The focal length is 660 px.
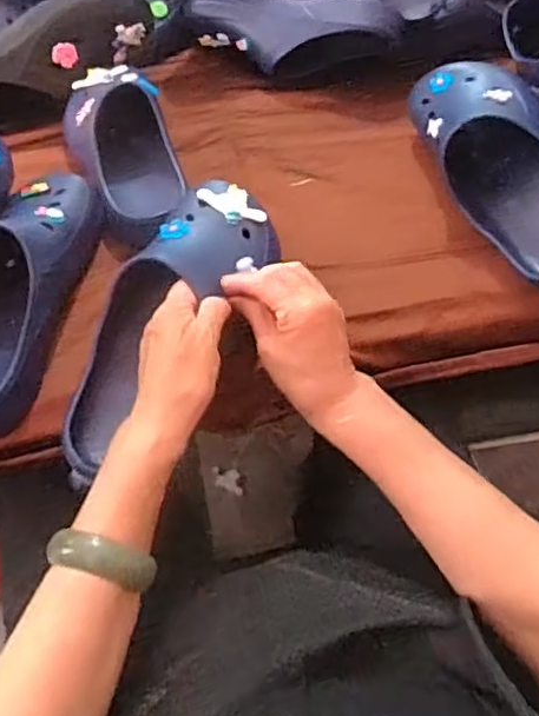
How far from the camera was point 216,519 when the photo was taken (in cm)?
117.2

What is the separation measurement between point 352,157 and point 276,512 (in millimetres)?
665

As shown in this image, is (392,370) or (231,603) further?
(392,370)

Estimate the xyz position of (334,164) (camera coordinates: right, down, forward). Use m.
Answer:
(0.071, -0.215, 0.701)

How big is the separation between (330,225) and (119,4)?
38.0 centimetres

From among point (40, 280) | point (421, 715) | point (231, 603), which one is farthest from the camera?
point (40, 280)

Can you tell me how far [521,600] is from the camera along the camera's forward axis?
0.437m

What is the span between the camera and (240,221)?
58.0 cm

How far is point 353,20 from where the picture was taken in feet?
2.419

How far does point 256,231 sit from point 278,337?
0.133 metres

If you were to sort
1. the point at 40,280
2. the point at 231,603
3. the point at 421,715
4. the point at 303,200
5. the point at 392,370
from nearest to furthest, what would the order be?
the point at 421,715
the point at 231,603
the point at 40,280
the point at 392,370
the point at 303,200

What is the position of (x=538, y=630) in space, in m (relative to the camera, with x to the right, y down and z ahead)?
(0.158, 0.152, 0.437)

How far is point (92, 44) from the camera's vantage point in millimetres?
741

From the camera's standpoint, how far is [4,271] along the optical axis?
54.6 cm

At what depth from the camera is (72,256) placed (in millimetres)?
610

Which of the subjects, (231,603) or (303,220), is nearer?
(231,603)

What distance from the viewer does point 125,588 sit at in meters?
0.445

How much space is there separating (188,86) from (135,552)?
0.599 metres

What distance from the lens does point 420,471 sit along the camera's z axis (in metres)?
0.468

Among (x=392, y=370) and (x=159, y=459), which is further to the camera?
(x=392, y=370)

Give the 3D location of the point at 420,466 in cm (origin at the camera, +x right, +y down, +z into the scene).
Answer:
(10.0, 6.6, 46.8)

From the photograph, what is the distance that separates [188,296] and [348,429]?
15.0 centimetres

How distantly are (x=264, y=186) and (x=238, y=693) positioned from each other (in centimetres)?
45.1
